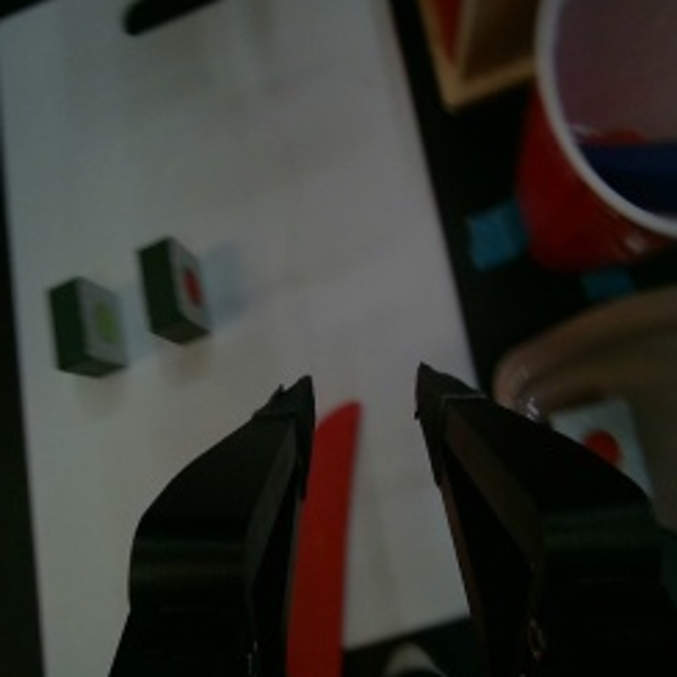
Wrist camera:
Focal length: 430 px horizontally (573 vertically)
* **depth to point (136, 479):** 25.8 cm
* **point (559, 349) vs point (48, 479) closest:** point (559, 349)
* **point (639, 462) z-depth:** 21.8 cm
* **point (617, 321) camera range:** 21.6 cm
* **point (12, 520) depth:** 26.6 cm
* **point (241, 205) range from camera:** 27.3 cm
